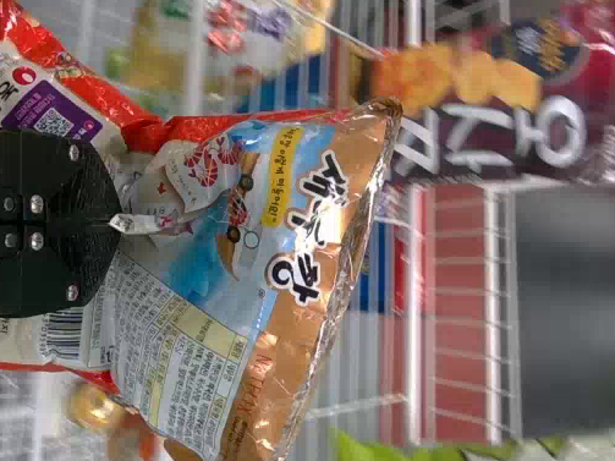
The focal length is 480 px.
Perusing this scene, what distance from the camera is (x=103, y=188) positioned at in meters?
0.143

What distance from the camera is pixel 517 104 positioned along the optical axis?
1.153 ft

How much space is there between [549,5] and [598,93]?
3.713 feet

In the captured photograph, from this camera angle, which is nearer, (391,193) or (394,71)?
(394,71)

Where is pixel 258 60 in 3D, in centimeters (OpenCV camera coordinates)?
(-6.0, -20.9, 58.2)

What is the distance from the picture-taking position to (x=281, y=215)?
124mm

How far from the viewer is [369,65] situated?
39.1cm

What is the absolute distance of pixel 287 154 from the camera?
0.415 feet

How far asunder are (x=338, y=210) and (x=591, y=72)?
31.9cm

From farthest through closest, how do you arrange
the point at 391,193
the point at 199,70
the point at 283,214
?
1. the point at 391,193
2. the point at 199,70
3. the point at 283,214

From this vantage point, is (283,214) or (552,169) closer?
(283,214)

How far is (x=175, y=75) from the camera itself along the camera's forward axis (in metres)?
0.593

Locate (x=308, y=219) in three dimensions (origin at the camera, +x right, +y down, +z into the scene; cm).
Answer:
(0.0, -0.3, 12.4)

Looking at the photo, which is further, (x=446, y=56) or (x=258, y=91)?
(x=258, y=91)

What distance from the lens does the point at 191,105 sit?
1.047 ft

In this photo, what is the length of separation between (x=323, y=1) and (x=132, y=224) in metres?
0.567

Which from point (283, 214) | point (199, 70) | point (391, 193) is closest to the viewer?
point (283, 214)

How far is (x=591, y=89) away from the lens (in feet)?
1.152

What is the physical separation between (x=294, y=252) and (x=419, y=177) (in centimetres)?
28.1

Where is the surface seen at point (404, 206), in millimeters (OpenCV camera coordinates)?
(94, -24, 479)

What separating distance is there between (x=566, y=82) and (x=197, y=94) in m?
0.262

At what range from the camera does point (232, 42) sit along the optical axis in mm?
576

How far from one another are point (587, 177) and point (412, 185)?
4.90 inches
